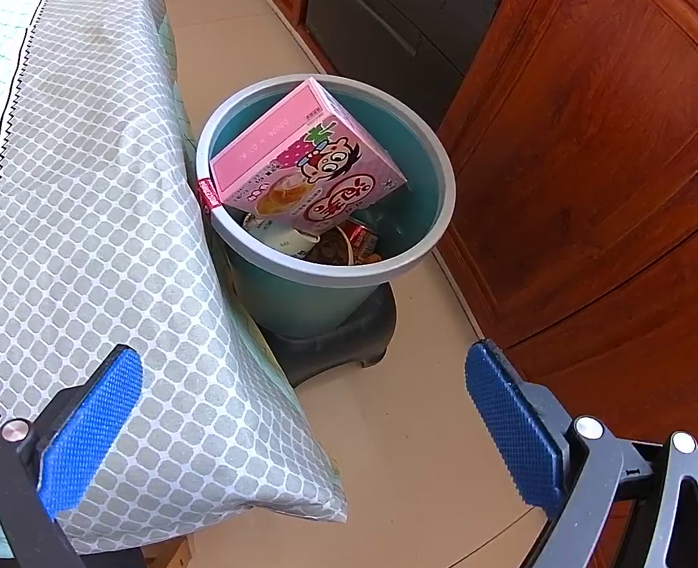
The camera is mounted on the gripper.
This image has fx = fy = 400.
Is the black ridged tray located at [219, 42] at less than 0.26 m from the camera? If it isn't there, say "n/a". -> n/a
Can the camera see the grey-green bin right now? -> Yes.
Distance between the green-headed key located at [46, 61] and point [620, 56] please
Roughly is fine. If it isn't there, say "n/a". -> n/a
which of the pink box and point [413, 511] does the camera see from farther away
If it isn't there, say "n/a". -> Point [413, 511].
Need depth of the dark stand from the camera. Roughly is fine. If it isn't there, say "n/a". -> 0.57 m.
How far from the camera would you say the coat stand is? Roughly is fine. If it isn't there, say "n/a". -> n/a
